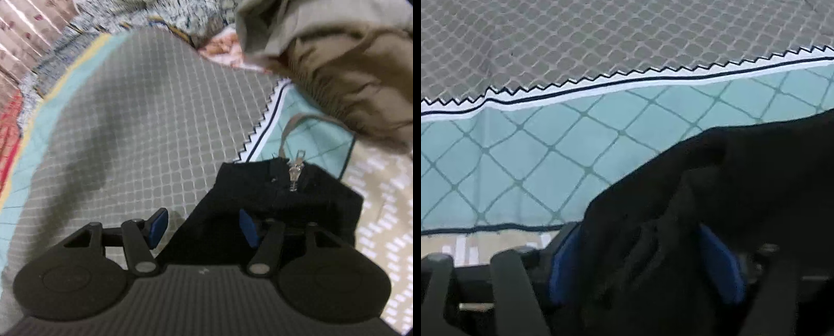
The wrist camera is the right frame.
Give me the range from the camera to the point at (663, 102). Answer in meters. 0.188 m
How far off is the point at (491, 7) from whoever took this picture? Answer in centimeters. 23.8 cm
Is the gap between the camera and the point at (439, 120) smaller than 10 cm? nope
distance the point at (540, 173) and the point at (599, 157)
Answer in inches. 1.0 in
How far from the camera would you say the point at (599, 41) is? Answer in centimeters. 22.1 cm
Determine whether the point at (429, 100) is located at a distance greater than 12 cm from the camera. yep
